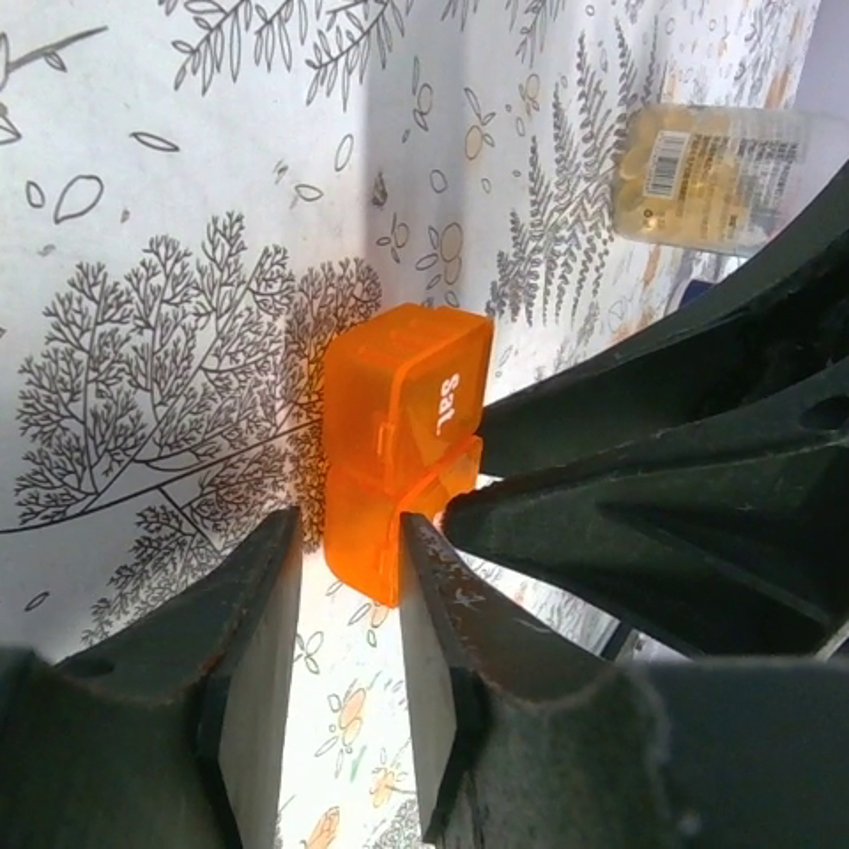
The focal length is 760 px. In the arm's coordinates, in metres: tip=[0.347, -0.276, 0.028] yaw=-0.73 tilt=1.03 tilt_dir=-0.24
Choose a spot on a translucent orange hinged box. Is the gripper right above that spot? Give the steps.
Translucent orange hinged box: pixel (407, 361)
Going straight down, the gripper lands at: (275, 501)
Error right in the image ~ 0.012 m
Error up in the image ~ 0.032 m
Image right, in the arm's axes = (cos(yaw), sin(yaw)) = (cos(-0.73), sin(-0.73)) = (0.745, -0.667)
Image up, in the arm's axes = (-sin(yaw), cos(yaw)) = (0.667, 0.745)
Move = error right * image right + error up * image up = 0.012 * (0.745, -0.667) + 0.032 * (0.667, 0.745) = (0.030, 0.016) m
Goal = tip + move = (0.347, -0.276) + (0.030, 0.016) = (0.377, -0.260) m
Distance to move = sqrt(0.030**2 + 0.016**2) = 0.034 m
Lined up (within 0.02 m)? 0.034 >= 0.02, so no
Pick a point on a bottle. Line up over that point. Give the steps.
Bottle: pixel (726, 168)
Going straight down, the gripper lands at: (275, 501)
Error right in the image ~ 0.193 m
Error up in the image ~ 0.051 m
Image right, in the arm's axes = (cos(yaw), sin(yaw)) = (cos(-0.73), sin(-0.73)) = (0.745, -0.667)
Image up, in the arm's axes = (-sin(yaw), cos(yaw)) = (0.667, 0.745)
Move = error right * image right + error up * image up = 0.193 * (0.745, -0.667) + 0.051 * (0.667, 0.745) = (0.178, -0.091) m
Goal = tip + move = (0.347, -0.276) + (0.178, -0.091) = (0.525, -0.367) m
Distance to move = sqrt(0.178**2 + (-0.091)**2) = 0.200 m
Lined up already (within 0.02 m)? 0.200 >= 0.02, so no
